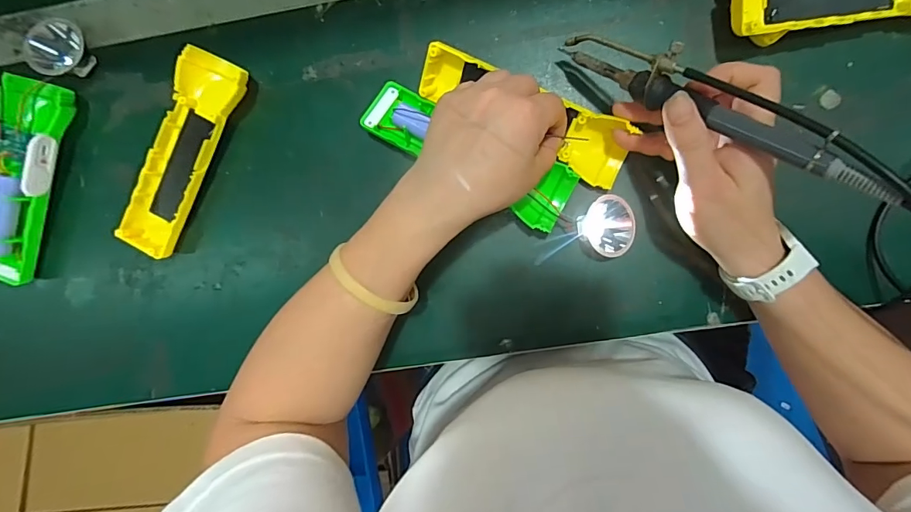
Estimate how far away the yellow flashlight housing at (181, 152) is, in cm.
35.0
